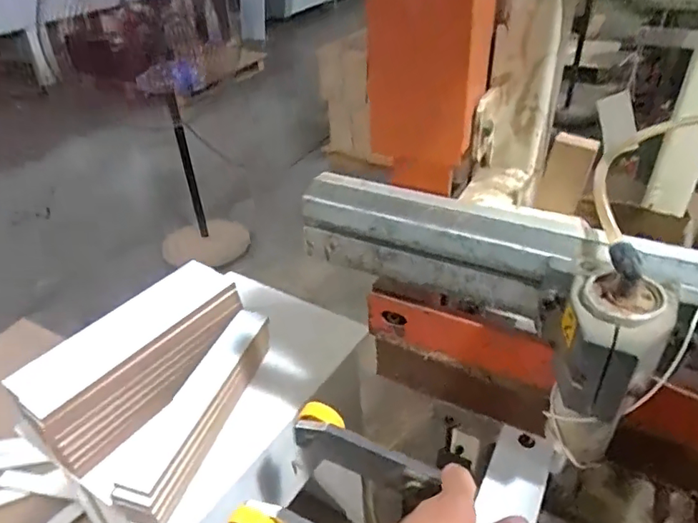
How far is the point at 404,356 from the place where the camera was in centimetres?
50.0

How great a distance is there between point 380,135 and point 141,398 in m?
0.474

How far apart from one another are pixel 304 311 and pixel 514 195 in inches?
19.85

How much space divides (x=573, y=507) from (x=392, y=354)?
19.5 centimetres

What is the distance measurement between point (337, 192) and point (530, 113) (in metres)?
0.164

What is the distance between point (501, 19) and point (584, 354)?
9.00 inches

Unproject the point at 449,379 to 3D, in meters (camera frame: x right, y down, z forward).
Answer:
(0.091, 0.106, 0.485)

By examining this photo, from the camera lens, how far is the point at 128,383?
0.674 m

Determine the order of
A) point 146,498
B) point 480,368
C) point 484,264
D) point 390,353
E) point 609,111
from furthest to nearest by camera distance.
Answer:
point 609,111
point 146,498
point 390,353
point 480,368
point 484,264

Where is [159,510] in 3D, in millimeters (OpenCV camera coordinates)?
(-203, 266, 574)

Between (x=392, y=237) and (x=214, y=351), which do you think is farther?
(x=214, y=351)

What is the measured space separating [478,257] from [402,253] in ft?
0.213

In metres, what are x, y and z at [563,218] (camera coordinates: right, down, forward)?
(0.155, -0.031, 0.387)

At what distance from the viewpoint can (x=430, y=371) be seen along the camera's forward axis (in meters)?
0.493

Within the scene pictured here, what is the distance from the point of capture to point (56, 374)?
0.686 metres

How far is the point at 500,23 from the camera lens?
0.369 m

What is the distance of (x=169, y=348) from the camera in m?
0.698

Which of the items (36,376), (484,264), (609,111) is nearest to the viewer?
(484,264)

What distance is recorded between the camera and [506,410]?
464 millimetres

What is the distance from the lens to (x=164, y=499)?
1.901 feet

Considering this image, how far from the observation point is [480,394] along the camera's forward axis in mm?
473

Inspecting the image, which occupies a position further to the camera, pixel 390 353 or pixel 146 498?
pixel 146 498

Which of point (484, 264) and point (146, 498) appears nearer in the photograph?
point (484, 264)
